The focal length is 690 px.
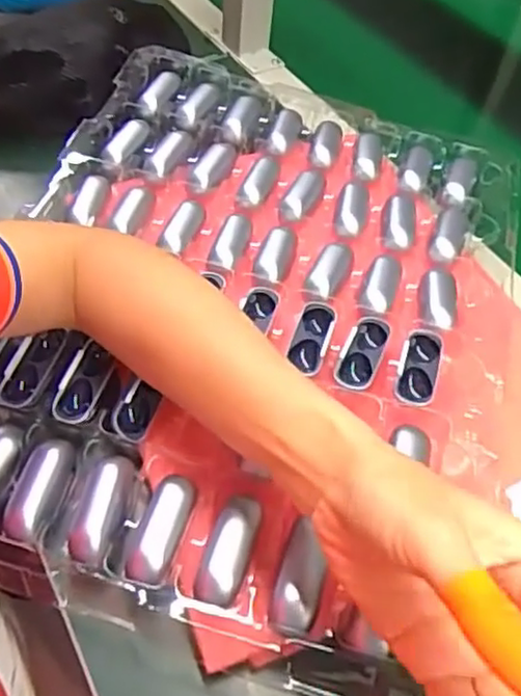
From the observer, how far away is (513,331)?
479 mm

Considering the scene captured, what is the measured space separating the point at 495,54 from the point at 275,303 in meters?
0.57

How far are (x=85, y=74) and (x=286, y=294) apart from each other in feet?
0.90

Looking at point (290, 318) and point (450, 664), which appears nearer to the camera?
point (450, 664)

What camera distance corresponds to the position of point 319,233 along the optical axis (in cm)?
50.8

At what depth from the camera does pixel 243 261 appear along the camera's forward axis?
478 millimetres

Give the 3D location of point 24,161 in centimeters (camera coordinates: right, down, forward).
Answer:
(-20.6, -16.2, 57.7)

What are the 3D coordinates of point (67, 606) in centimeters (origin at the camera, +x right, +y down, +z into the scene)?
(-9.8, 12.9, 36.5)

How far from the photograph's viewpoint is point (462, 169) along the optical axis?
563 mm

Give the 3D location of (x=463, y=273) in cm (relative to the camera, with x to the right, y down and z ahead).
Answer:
(14.5, -5.4, 49.8)

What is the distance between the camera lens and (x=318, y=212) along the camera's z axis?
515 millimetres

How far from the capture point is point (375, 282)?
1.562 ft

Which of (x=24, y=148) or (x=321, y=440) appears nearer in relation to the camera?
(x=321, y=440)

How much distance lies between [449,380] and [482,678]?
0.699 ft

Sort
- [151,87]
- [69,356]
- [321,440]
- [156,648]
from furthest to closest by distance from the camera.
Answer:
[151,87], [69,356], [156,648], [321,440]

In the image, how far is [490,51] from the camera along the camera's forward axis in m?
0.82

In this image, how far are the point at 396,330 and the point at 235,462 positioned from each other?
14.1cm

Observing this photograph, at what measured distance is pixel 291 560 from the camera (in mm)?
356

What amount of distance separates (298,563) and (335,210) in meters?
0.26

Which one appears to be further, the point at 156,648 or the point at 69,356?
the point at 69,356

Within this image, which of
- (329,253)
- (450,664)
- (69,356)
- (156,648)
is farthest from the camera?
(329,253)

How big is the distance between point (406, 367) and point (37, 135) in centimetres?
37.0

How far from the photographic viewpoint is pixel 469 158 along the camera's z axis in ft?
1.85
